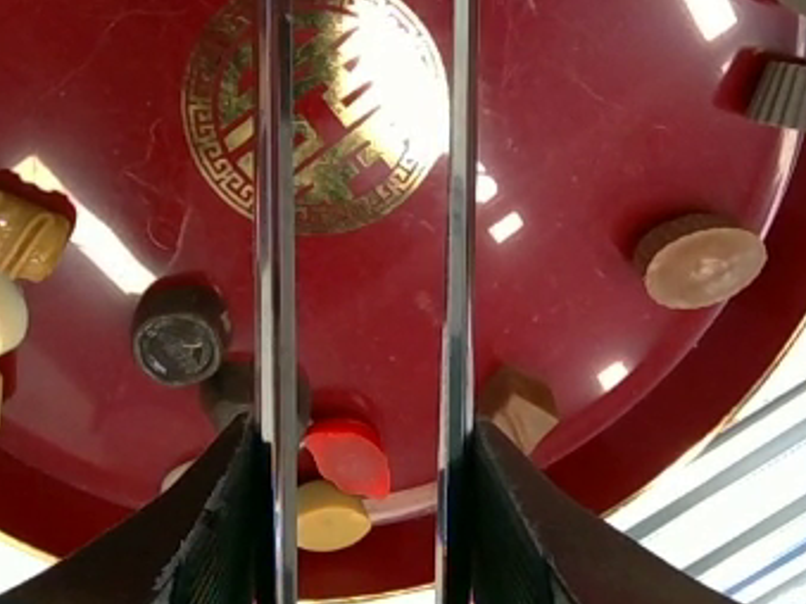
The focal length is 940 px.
**Question:** How far away along the pointing direction is the gold emblem from the gripper fingertips?
Options: 12.5 centimetres | 2.7 centimetres | 4.5 centimetres | 7.5 centimetres
**Answer:** 12.5 centimetres

**Question:** How far away along the pointing direction is the red plate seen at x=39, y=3 from the gripper fingertips?
Options: 7.1 centimetres | 4.0 centimetres | 12.7 centimetres
**Answer:** 12.7 centimetres

**Question:** Can you confirm the jaws are lined up with the gold emblem to within 4 centimetres?
Options: No | Yes
**Answer:** Yes

